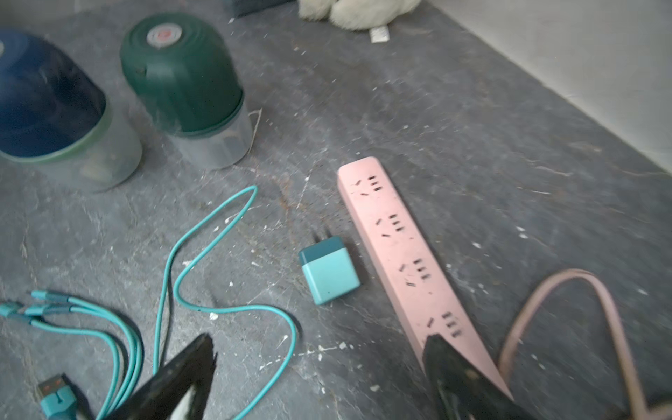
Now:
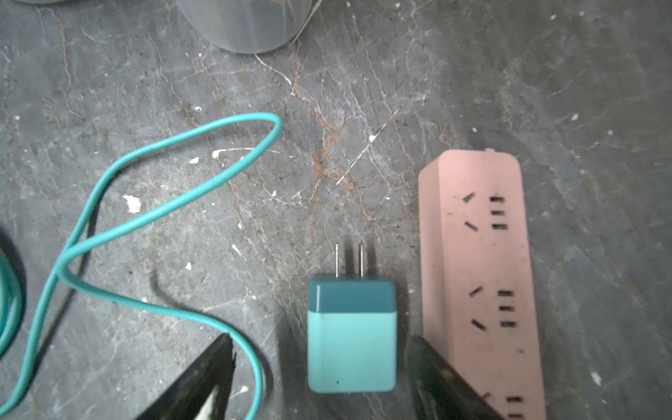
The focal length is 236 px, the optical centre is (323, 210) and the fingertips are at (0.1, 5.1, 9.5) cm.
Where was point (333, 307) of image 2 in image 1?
[312, 257]
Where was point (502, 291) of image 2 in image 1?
[391, 216]
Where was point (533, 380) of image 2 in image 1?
[423, 249]
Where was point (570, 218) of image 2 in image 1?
[425, 173]
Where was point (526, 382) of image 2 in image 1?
[420, 251]
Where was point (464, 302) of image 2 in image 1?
[374, 228]
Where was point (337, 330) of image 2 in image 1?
[318, 265]
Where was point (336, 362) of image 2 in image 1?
[324, 282]
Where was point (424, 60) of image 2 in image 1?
[319, 132]
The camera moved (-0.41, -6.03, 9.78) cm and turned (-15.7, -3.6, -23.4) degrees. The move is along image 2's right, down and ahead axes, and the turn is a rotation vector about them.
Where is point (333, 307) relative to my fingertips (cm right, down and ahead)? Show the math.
Match in image 1: (312, 257)
Lens distortion: small
With the camera's turn undone = (312, 257) rotated by (15.7, 3.6, 23.4) degrees = (322, 188)
Parallax in y = 188 - 307 = -119 px
Pixels from centre = 188 - 210 = -22 px
Depth = (focal length * move down - pixels from centre * move ahead) / parallax = (236 * (-6.03) - (-22) * 9.78) / (-119) = (-1423.08 - (-215.16)) / (-119) = -1207.92 / (-119) = 10.2 cm
Right of the camera ≈ 0.4 cm
Down from the camera ≈ 3.9 cm
From the fingertips = (right, down, depth) - fingertips = (0.4, 3.9, 10.2) - (0.1, 5.1, 9.5) = (0.3, -1.2, 0.7) cm
Would closing now pinch that exact spot? maybe
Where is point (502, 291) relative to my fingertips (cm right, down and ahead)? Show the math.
Match in image 1: (391, 216)
Lens distortion: small
With the camera's turn undone = (391, 216) rotated by (15.7, 3.6, 23.4) degrees = (413, 183)
Parallax in y = 183 - 291 = -108 px
Pixels from centre = 183 - 210 = -27 px
Depth = (focal length * move down - pixels from centre * move ahead) / parallax = (236 * (-6.03) - (-27) * 9.78) / (-108) = (-1423.08 - (-264.06)) / (-108) = -1159.02 / (-108) = 10.7 cm
Right of the camera ≈ 8.2 cm
Down from the camera ≈ 3.4 cm
From the fingertips = (right, down, depth) - fingertips = (8.2, 3.4, 10.7) - (0.1, 5.1, 9.5) = (8.1, -1.7, 1.2) cm
Would closing now pinch that exact spot? no
